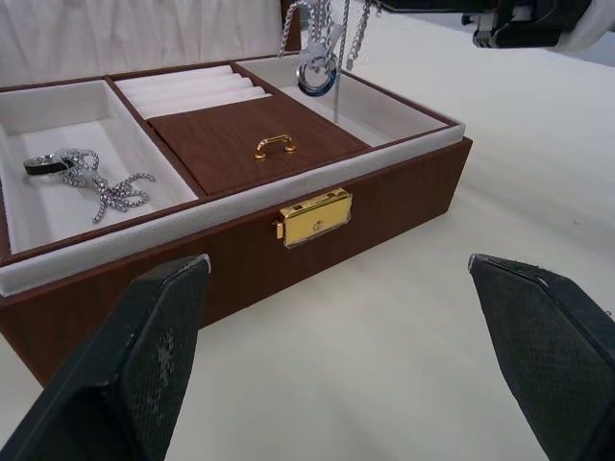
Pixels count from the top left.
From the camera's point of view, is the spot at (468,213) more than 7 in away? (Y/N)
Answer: Y
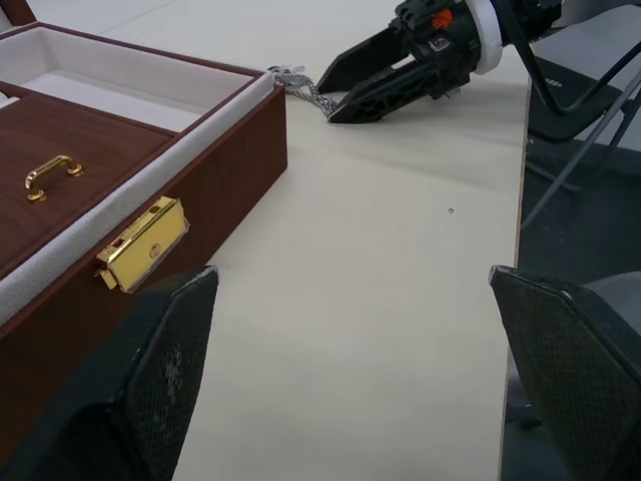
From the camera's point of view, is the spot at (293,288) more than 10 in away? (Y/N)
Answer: N
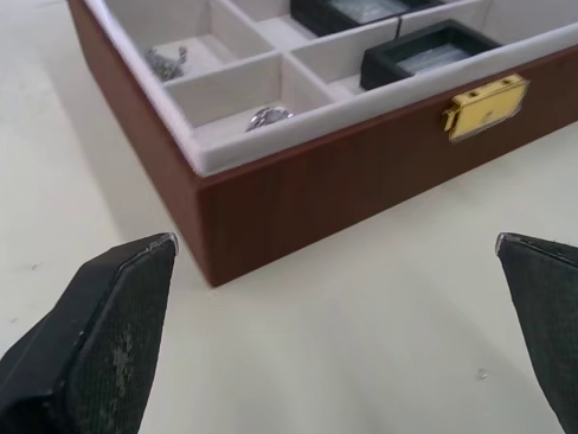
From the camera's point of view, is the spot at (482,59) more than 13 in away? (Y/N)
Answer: N
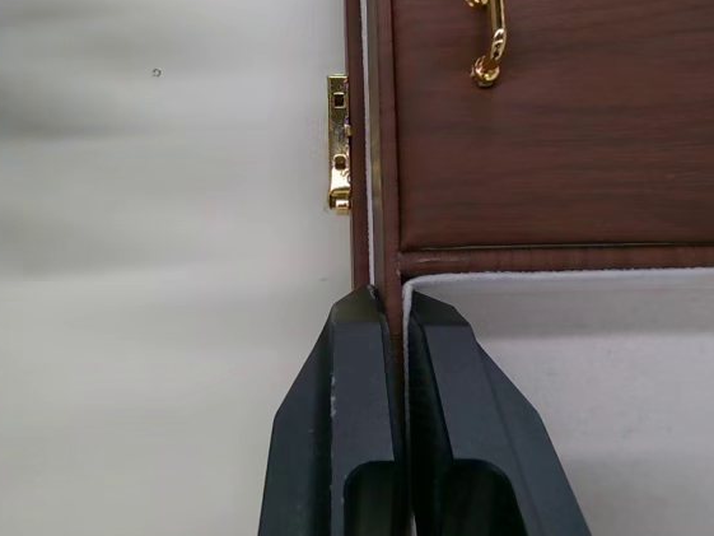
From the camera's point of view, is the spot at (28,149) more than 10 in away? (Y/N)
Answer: N
